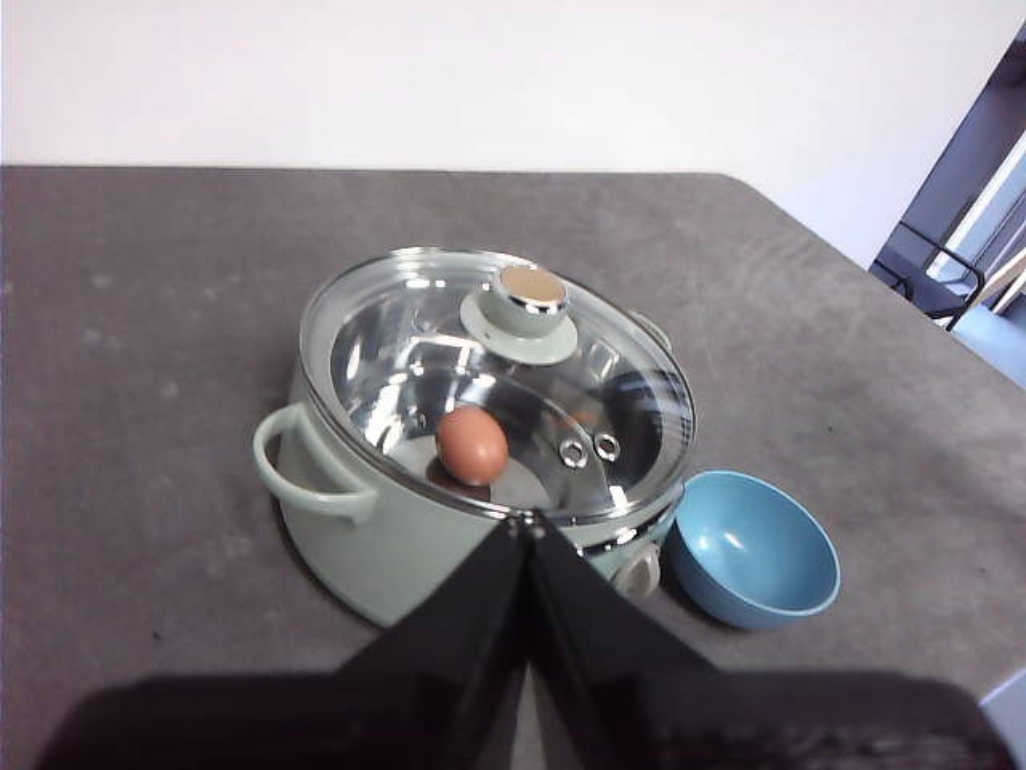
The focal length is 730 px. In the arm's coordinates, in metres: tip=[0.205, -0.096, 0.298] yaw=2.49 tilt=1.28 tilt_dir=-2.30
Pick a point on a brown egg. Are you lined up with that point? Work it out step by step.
Brown egg: pixel (470, 445)
Where the gripper would land if it went straight down: below the image
Gap right in the image ≈ 0.021 m
Gap up in the image ≈ 0.260 m
Image right, in the arm's axes = (cos(yaw), sin(yaw)) = (cos(2.49), sin(2.49)) = (-0.795, 0.606)
Image up, in the arm's axes = (-sin(yaw), cos(yaw)) = (-0.606, -0.795)
Move = gap right × image right + gap up × image up = 0.021 × (-0.795, 0.606) + 0.260 × (-0.606, -0.795) = (-0.174, -0.194) m
New position = tip + move = (0.205, -0.096) + (-0.174, -0.194) = (0.031, -0.290) m
Length of the move = √((-0.174)² + (-0.194)²) = 0.261 m
Lined up (within 0.02 m)? 0.261 ≥ 0.02, so no
